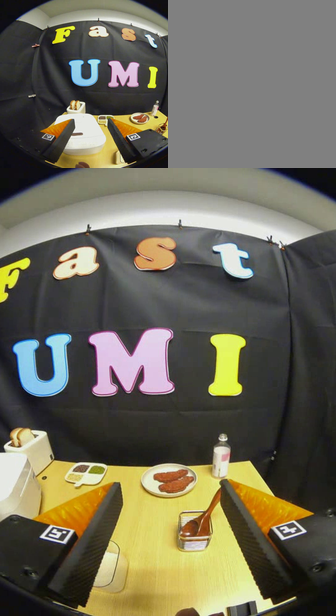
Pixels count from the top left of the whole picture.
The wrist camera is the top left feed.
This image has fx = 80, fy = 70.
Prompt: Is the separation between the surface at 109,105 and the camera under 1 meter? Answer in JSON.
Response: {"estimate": true}

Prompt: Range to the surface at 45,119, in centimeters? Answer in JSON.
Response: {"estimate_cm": 82.3}

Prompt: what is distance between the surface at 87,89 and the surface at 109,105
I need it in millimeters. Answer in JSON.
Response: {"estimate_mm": 326}

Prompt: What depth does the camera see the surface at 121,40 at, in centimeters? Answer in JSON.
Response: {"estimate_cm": 63.3}

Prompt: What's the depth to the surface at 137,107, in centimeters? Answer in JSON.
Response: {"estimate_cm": 64.5}

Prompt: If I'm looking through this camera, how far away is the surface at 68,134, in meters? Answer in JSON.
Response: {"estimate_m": 0.090}

